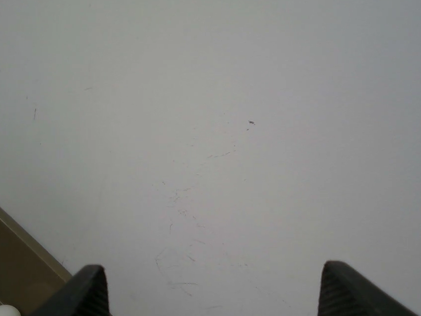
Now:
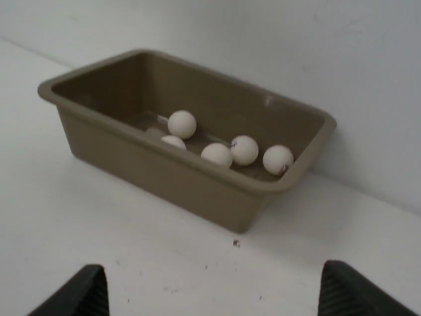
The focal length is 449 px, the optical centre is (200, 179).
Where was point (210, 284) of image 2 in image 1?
out of view
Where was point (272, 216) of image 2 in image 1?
out of view
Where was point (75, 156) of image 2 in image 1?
out of view
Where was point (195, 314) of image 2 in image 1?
out of view
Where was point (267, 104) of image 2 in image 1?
hidden
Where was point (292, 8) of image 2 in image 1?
[136, 243]
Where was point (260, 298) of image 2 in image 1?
out of view
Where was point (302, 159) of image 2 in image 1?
out of view
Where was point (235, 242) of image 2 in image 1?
out of view
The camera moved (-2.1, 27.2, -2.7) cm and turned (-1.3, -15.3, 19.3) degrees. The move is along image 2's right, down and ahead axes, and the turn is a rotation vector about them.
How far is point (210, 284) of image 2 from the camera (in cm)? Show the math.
In image 1: out of view, so can't triangulate
Depth ≈ 42.6 cm
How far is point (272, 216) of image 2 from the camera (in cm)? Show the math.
In image 1: out of view, so can't triangulate
Depth ≈ 53.0 cm
